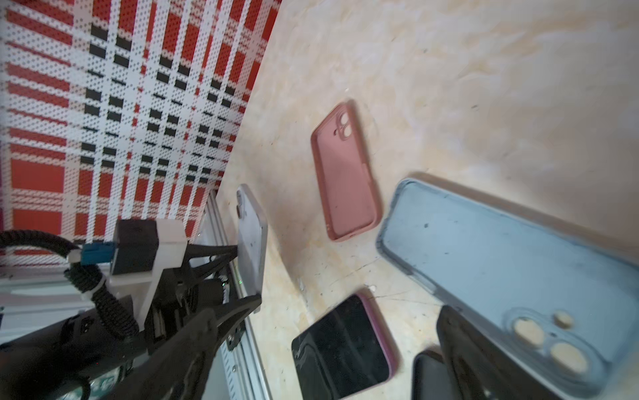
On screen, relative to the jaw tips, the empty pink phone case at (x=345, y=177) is higher.
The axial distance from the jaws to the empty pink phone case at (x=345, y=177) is 187 mm.
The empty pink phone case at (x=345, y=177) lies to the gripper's right.
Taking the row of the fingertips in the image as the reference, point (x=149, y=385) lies below it.
